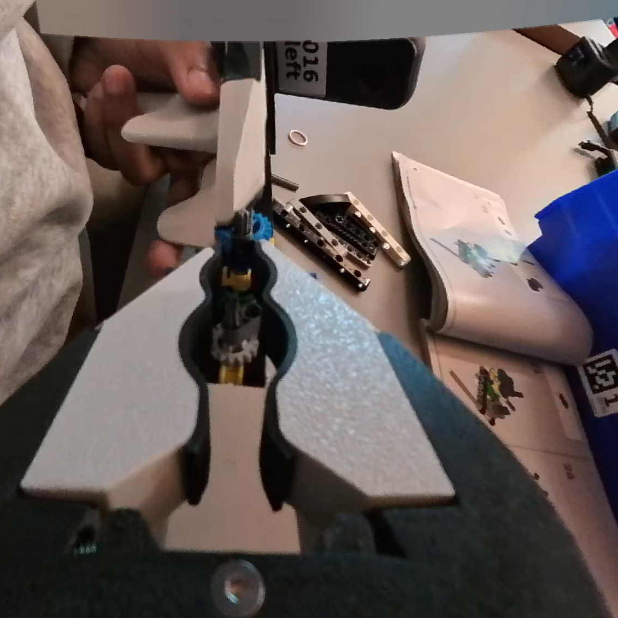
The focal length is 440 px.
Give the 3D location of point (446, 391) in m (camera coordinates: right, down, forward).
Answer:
(0.024, 0.014, 0.087)

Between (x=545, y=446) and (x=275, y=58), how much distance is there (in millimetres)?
298

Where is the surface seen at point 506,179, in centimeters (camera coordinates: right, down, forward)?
(19.6, -13.7, 48.8)

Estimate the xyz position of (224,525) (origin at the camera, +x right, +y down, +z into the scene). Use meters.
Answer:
(-0.040, 0.096, 0.199)

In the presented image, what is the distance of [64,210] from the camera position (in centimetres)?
17.1

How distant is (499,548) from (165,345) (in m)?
0.063

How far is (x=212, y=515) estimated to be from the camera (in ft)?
0.651

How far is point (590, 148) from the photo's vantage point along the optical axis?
0.610 m

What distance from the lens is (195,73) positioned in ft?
0.539

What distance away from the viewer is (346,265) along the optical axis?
0.303 metres

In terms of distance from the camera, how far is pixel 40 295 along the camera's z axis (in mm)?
178

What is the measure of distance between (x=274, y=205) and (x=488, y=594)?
0.265 meters

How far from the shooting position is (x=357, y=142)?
391mm

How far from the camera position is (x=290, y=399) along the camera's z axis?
80 millimetres

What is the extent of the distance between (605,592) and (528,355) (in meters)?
0.139

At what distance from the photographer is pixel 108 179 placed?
0.255 meters
